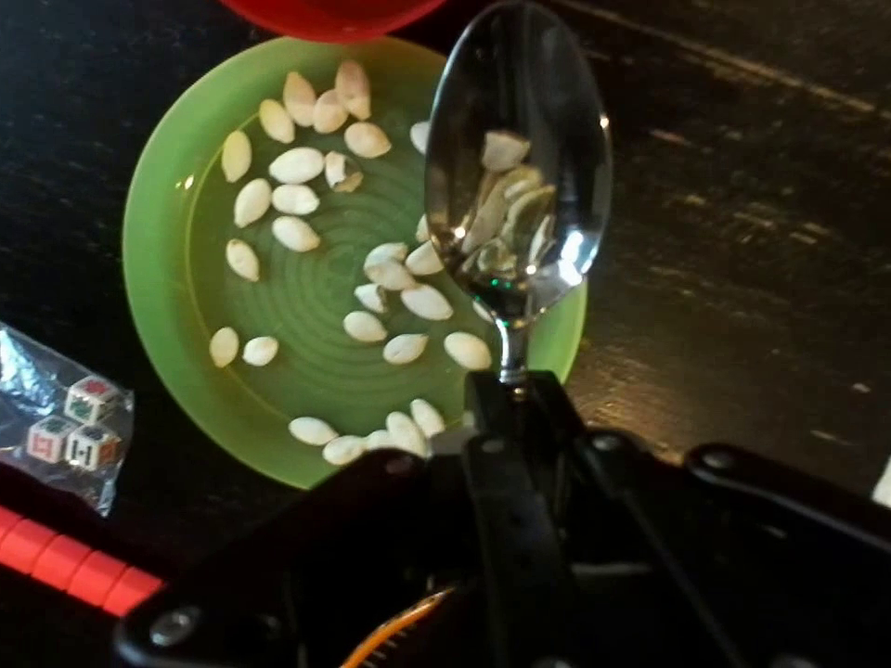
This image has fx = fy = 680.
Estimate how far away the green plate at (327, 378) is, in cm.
27.9
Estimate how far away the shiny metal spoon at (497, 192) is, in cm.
15.4
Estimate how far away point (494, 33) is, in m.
0.151
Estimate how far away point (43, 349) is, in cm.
32.9
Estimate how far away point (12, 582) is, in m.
0.388
